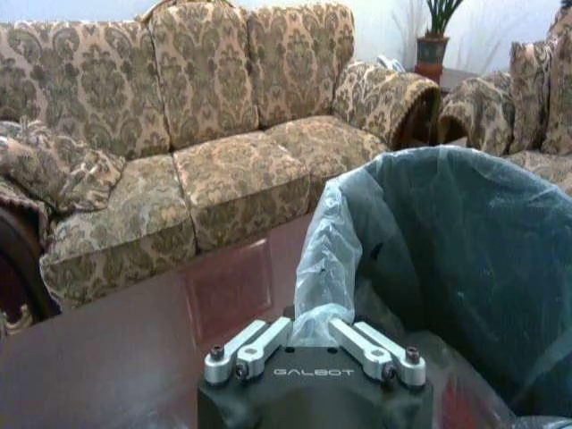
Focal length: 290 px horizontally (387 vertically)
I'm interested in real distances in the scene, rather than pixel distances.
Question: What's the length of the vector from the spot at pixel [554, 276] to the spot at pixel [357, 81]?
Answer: About 1.78 m.

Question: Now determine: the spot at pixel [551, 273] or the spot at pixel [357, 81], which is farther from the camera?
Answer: The spot at pixel [357, 81].

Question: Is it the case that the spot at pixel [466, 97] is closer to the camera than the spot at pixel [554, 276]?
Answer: No.

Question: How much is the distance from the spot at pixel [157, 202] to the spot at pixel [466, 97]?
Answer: About 1.57 m.

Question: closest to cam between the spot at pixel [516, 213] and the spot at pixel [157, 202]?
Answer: The spot at pixel [516, 213].

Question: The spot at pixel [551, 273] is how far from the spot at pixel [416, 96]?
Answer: About 1.50 m.

